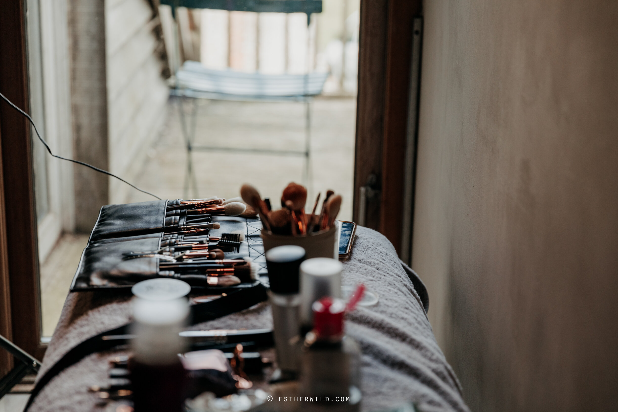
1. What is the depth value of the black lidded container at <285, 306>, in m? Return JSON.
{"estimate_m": 0.922}
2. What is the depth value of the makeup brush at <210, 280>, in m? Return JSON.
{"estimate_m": 1.066}
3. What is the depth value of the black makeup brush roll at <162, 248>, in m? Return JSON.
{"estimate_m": 1.143}
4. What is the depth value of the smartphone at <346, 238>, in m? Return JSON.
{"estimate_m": 1.235}
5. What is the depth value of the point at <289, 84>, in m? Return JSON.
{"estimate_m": 1.748}
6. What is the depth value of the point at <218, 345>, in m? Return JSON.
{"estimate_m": 0.956}
